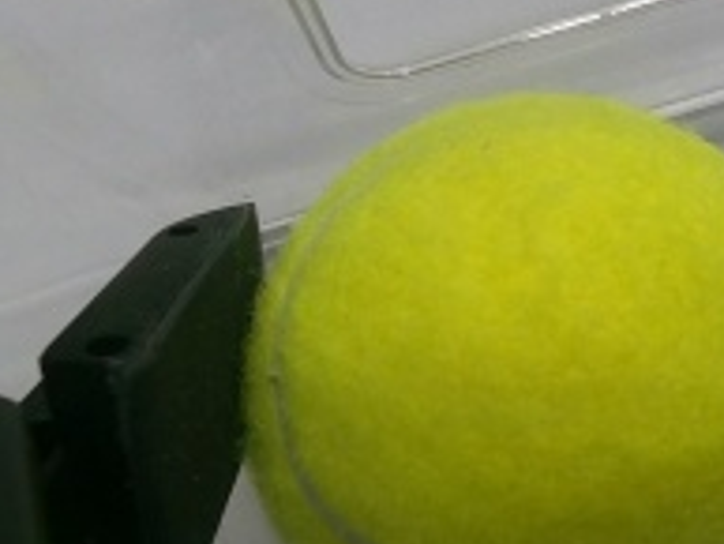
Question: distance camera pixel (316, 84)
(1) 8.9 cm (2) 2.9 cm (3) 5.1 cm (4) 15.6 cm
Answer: 4

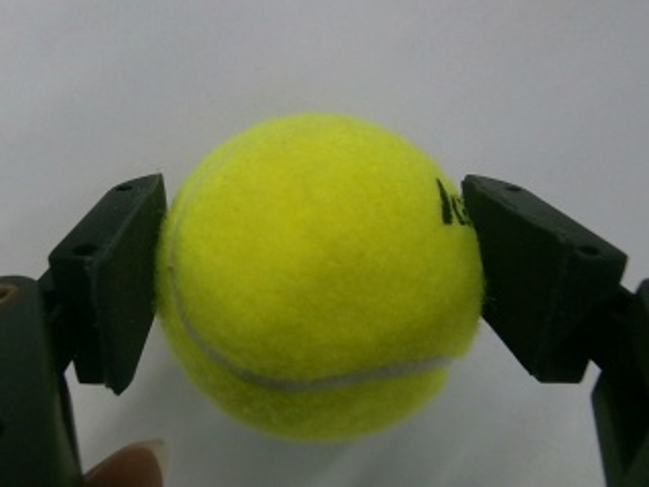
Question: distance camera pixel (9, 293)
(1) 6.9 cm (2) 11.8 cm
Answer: 1

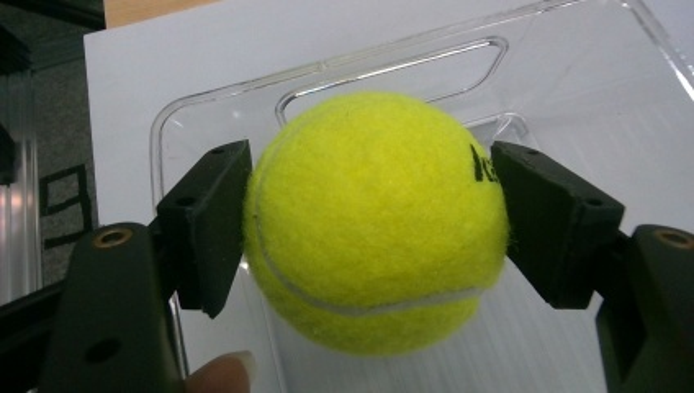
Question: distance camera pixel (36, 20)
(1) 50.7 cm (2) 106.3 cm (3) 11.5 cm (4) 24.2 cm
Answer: 2

